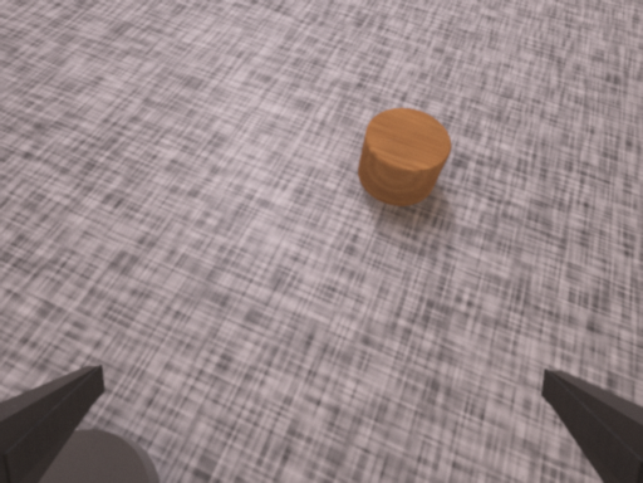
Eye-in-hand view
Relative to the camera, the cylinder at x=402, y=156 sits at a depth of 0.21 meters.
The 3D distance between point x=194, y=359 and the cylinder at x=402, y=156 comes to 0.14 meters.
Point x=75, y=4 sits 0.31 meters from the camera.
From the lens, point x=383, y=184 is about 0.22 meters away.
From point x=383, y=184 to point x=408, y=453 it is 0.13 meters.
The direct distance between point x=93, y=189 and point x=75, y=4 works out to 0.18 meters.
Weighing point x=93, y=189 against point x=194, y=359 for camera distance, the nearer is point x=194, y=359.
